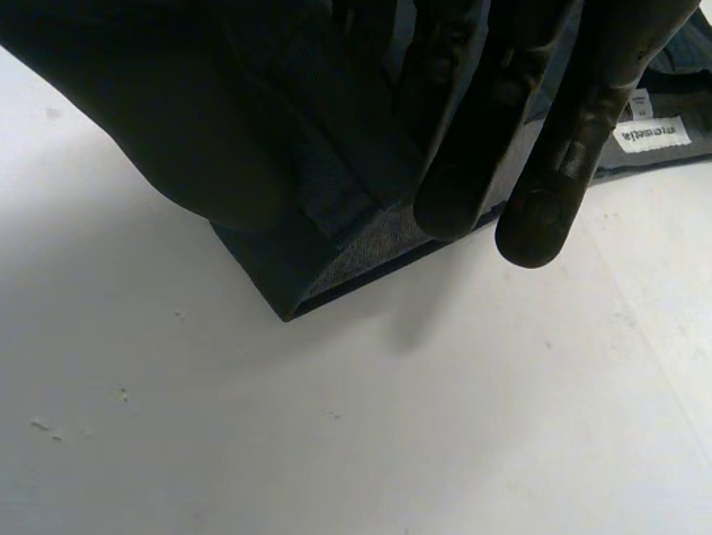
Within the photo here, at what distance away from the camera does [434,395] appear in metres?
0.153

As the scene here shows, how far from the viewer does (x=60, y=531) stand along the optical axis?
106mm

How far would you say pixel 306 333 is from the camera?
0.465ft

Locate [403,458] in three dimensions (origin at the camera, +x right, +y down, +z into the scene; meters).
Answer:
(0.013, 0.052, 0.142)

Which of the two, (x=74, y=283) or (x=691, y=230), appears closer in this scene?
(x=74, y=283)

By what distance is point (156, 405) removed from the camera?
0.396 ft

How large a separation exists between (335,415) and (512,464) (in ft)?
0.198

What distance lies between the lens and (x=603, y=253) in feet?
0.706

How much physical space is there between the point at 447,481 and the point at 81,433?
0.094 m

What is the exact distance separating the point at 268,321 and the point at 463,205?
0.194ft

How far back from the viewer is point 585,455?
172 millimetres

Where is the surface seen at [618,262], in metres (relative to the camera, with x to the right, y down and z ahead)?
(0.112, -0.002, 0.217)

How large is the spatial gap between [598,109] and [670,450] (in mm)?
148

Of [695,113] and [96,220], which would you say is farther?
[695,113]

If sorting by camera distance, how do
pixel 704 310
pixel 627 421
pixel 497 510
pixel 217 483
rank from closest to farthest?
pixel 217 483 → pixel 497 510 → pixel 627 421 → pixel 704 310

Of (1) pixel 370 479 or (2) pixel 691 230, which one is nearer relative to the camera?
(1) pixel 370 479

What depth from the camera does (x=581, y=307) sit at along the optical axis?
19.7cm

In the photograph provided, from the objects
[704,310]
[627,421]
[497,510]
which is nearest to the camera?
[497,510]

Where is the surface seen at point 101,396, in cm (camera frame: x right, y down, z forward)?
(-5.6, 2.9, 11.6)

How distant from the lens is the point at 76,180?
131 mm

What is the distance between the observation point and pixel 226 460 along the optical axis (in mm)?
123

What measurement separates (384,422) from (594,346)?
97mm

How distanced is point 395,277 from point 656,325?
0.128 meters
